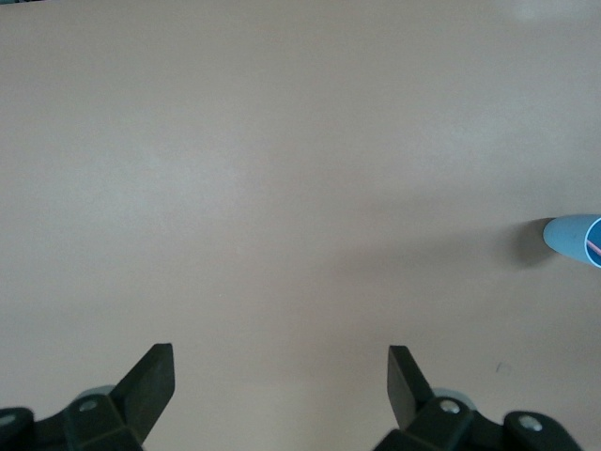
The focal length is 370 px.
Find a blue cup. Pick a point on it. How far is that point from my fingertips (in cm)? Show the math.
Where the fingertips would meet: at (280, 367), depth ≈ 16.4 cm
Blue cup: at (575, 240), depth ≈ 52.6 cm
Forward = object depth - fingertip depth = 52.6 - 16.4 = 36.2 cm
Right of the fingertips ≈ 40.6 cm
Down from the fingertips ≈ -4.7 cm
Straight-line distance = √(forward² + right² + down²) = √(36.2² + 40.6² + (-4.7)²) = 54.6 cm
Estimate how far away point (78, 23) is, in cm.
55.5
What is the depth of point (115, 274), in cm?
59.9
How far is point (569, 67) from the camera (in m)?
0.58
